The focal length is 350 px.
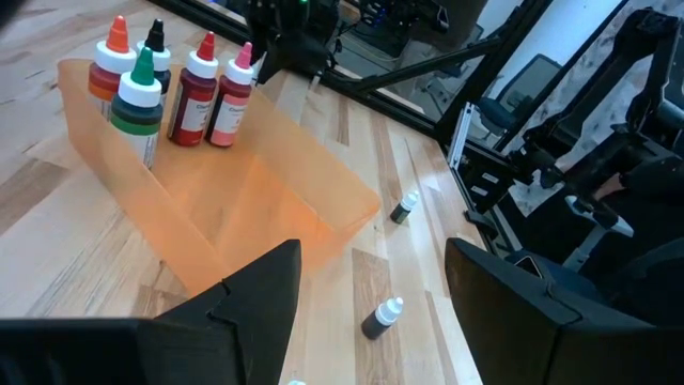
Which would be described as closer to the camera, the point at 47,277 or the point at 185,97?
the point at 47,277

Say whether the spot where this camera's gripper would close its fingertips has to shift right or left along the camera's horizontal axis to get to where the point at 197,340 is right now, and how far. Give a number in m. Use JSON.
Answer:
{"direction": "left", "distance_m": 0.031}

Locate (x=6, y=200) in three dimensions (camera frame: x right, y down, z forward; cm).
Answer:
(-24.5, 0.3, 24.9)

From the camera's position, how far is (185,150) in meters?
0.38

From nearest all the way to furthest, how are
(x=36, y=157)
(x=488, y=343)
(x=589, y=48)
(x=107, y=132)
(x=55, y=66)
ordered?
(x=488, y=343) → (x=107, y=132) → (x=36, y=157) → (x=55, y=66) → (x=589, y=48)

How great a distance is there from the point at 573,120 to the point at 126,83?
866mm

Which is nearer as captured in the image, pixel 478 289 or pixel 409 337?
pixel 478 289

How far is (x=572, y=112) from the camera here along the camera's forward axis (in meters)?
0.78

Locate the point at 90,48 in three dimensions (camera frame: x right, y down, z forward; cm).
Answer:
(-32.8, -19.0, 44.2)

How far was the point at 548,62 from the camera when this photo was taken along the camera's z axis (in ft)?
11.17

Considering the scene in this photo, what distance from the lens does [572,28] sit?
3.48 meters

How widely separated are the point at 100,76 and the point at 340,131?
385 millimetres

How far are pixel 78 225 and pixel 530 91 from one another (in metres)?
4.12

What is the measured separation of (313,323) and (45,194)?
0.771 feet

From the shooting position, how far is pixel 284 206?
15.27 inches

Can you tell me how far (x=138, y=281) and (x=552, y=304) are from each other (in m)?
0.27

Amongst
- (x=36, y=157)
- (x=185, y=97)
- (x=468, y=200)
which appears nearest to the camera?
(x=36, y=157)

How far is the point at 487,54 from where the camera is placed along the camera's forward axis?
0.71 meters

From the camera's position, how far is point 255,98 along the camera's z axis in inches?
16.38

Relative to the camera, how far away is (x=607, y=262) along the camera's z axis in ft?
4.74

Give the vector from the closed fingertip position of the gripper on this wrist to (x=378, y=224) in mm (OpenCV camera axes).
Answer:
(34, 17, 339)

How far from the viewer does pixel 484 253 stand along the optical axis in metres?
0.09

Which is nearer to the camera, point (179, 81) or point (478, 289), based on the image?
point (478, 289)

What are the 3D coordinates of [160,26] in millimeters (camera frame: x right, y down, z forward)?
(-158, -146, 295)

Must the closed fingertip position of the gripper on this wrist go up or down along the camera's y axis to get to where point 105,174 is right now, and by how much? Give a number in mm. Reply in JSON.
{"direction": "up", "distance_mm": 37}

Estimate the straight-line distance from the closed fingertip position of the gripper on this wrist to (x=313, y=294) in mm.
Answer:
220

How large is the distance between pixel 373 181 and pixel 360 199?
0.553 feet
